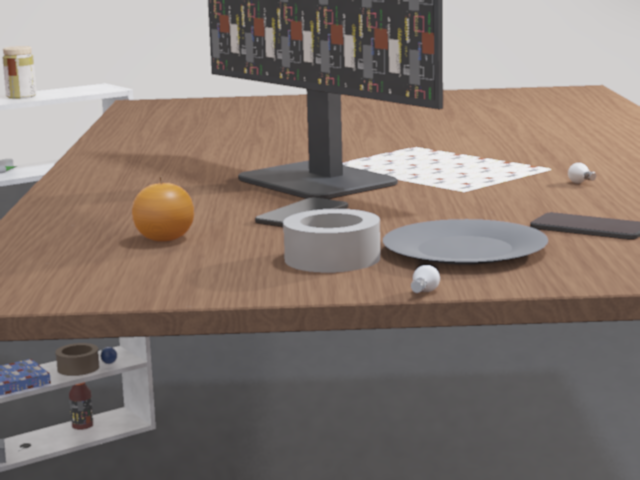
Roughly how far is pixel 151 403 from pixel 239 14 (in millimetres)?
1397

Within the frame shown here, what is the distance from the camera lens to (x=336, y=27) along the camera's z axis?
1.827 m

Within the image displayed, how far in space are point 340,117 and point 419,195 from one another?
0.609 ft

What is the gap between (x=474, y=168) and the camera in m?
2.005

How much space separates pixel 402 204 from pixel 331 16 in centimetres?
30.0

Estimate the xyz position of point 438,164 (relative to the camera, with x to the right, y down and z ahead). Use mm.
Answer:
(194, -124, 2044)

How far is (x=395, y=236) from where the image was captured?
155.5 centimetres

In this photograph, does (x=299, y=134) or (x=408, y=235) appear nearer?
(x=408, y=235)

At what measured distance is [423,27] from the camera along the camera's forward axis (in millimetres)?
1678

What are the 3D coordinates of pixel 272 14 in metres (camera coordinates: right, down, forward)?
(-0.074, -0.352, 1.948)

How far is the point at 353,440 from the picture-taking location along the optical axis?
3.060m

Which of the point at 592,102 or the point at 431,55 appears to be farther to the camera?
the point at 592,102

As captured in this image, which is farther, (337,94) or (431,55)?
(337,94)

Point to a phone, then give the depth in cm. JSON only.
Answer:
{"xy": [587, 225], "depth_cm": 160.0}

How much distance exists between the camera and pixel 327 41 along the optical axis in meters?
1.850

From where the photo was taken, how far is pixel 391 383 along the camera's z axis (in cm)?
341.9

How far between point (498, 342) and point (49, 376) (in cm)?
138.5

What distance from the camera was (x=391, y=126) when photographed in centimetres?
241.3
